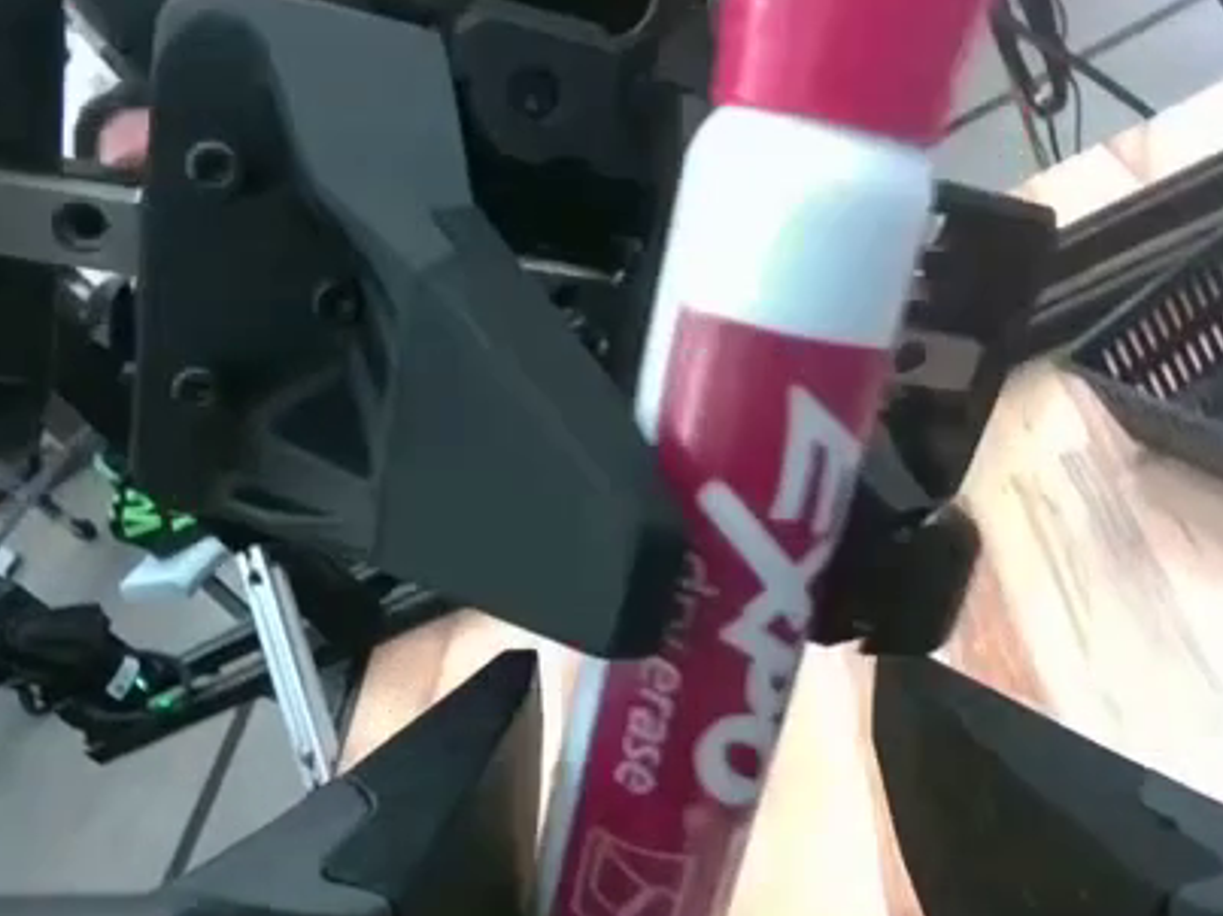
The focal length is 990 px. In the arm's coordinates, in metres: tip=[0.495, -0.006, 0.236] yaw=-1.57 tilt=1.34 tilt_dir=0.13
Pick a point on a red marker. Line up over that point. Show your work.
Red marker: pixel (842, 31)
Going straight down, the gripper lands at: (708, 678)
Error right in the picture ≈ 0.036 m
Error up in the picture ≈ -0.010 m (measured parallel to the ground, though from here the point appears above the landing spot)
Picture right, in the arm's axes = (cos(yaw), sin(yaw)) = (cos(-1.57), sin(-1.57)) = (0.001, -1.000)
Picture up, in the arm's axes = (-sin(yaw), cos(yaw)) = (1.000, 0.001)
Move = error right × picture right + error up × picture up = 0.036 × (0.001, -1.000) + (-0.010) × (1.000, 0.001) = (-0.010, -0.036) m
New position = tip + move = (0.495, -0.006) + (-0.010, -0.036) = (0.485, -0.042) m
Length of the move = √((-0.010)² + (-0.036)²) = 0.037 m
Lined up before moving (within 0.02 m)? 0.037 ≥ 0.02, so no
